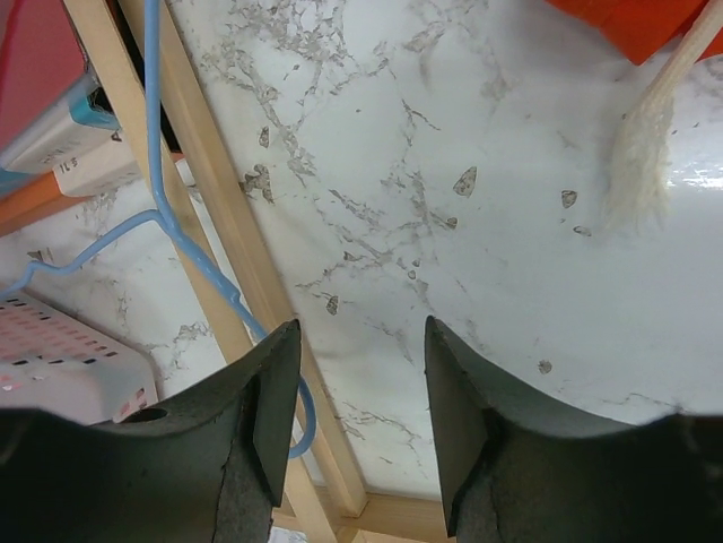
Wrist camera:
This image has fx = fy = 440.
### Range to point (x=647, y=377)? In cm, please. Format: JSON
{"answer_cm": 14.8}

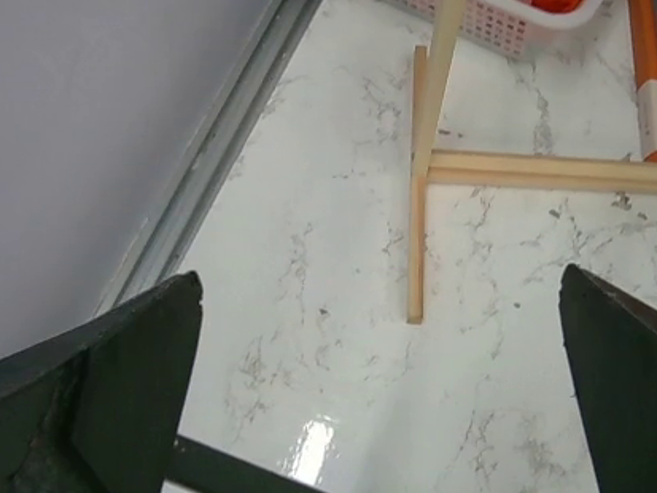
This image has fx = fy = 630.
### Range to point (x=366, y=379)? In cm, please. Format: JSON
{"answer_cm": 49.9}

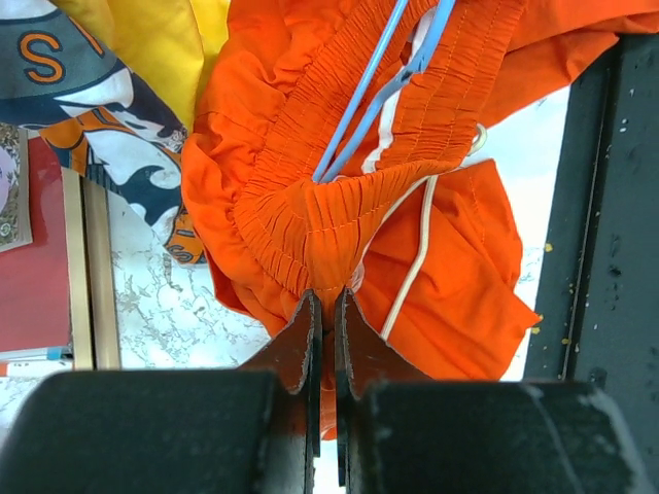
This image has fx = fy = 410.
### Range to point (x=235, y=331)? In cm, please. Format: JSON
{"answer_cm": 33.7}

